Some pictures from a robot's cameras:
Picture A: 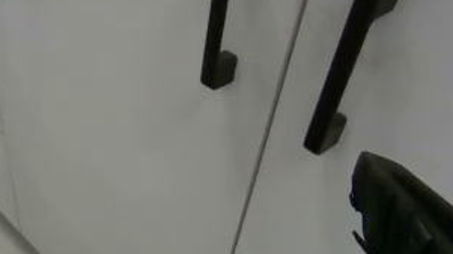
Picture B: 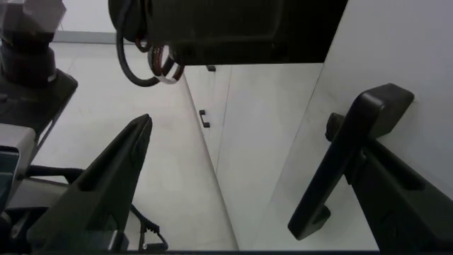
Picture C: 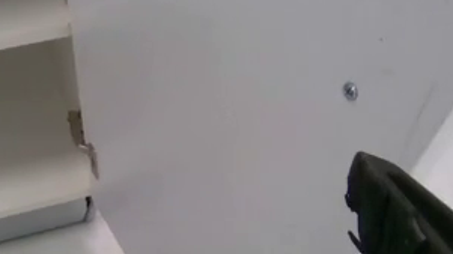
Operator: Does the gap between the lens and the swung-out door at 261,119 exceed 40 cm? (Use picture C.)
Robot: no
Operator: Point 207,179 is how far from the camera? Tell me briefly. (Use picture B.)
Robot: It's roughly 89.6 cm from the lens.
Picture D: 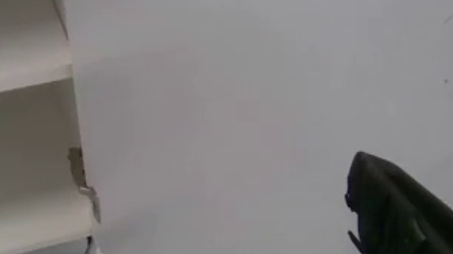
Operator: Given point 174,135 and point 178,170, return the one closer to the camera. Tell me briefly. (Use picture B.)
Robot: Pretty sure it's point 178,170.
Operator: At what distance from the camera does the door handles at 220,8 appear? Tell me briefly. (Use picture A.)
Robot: Depth: 28.9 cm.
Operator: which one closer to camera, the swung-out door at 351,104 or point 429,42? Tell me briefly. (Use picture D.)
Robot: The nearer one is point 429,42.
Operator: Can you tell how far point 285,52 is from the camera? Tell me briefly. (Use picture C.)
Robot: Estimated at 24.8 cm.
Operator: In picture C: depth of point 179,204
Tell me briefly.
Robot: Approximately 42.4 cm.
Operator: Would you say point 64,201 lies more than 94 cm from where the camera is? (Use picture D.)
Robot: no
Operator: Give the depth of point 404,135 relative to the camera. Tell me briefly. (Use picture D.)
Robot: It's 16.3 cm away.
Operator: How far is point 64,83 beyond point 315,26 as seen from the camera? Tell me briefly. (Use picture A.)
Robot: 21.7 cm more distance.
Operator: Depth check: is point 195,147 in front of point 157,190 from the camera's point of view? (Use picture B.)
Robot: no
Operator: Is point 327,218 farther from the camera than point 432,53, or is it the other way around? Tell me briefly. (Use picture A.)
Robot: Point 327,218 is farther.
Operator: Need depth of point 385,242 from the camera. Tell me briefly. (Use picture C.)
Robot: About 11.2 cm.
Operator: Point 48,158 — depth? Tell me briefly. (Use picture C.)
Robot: About 71.3 cm from the camera.
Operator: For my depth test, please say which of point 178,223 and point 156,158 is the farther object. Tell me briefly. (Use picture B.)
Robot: Point 156,158 sits farther back.
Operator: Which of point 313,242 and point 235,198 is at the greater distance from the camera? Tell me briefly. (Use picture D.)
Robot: Point 235,198, I'd say.
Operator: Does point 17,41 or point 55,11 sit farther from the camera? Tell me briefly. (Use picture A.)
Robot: The farther one is point 17,41.
